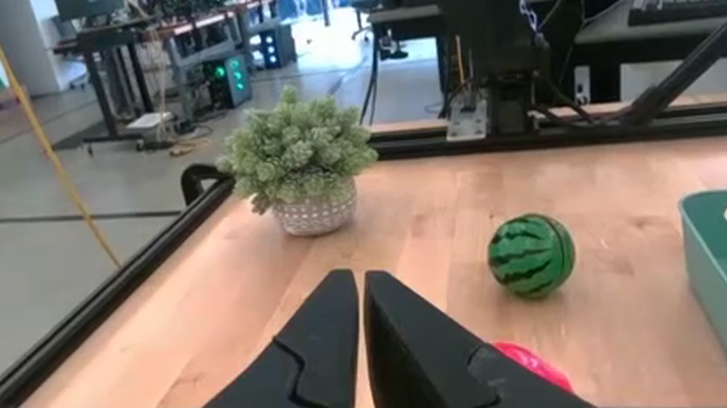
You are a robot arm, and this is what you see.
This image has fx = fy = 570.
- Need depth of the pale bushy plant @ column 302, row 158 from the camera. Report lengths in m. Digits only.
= 0.523
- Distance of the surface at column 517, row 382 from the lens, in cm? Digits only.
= 6.6
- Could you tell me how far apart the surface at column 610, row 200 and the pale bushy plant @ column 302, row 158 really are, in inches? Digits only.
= 12.1
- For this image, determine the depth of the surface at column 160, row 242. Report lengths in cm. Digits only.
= 59.9
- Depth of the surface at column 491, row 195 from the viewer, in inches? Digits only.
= 25.0
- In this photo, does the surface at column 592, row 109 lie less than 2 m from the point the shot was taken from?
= yes
